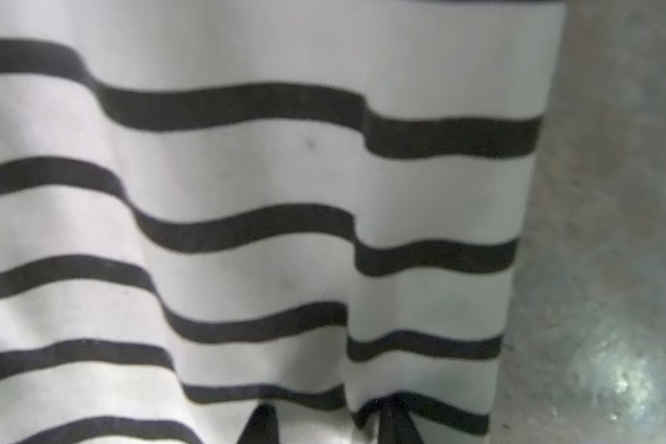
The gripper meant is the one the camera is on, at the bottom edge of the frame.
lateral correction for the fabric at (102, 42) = Left
